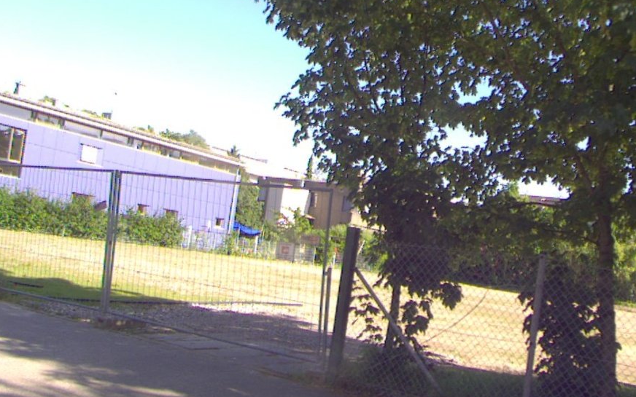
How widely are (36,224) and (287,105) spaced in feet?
93.6

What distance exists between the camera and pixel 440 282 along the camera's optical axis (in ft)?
26.5

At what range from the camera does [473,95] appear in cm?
893

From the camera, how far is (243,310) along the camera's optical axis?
13.7 meters

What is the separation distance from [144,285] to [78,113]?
109 ft

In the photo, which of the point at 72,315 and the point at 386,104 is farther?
the point at 72,315

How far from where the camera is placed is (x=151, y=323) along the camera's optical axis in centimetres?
1074

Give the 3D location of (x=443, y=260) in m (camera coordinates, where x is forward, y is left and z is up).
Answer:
(7.49, -1.33, -0.63)

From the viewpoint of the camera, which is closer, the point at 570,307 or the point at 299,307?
the point at 570,307

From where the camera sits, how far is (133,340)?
29.5ft

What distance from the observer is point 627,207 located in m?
6.49

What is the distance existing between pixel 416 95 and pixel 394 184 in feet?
5.37

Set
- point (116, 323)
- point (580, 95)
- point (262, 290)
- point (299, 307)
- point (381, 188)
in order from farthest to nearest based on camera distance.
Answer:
1. point (262, 290)
2. point (299, 307)
3. point (116, 323)
4. point (381, 188)
5. point (580, 95)

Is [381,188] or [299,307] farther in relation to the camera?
[299,307]

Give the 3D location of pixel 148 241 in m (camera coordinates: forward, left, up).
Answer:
(39.29, 8.99, -2.25)

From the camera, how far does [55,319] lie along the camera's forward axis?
396 inches

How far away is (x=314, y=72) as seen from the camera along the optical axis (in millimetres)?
8432

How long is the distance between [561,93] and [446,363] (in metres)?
5.42

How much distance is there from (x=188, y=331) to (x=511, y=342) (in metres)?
7.73

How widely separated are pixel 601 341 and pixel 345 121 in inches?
145

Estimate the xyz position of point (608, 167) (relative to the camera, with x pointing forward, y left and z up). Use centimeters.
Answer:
(712, -295, 30)

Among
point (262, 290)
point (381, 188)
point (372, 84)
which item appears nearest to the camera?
point (381, 188)

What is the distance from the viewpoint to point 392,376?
24.3 feet
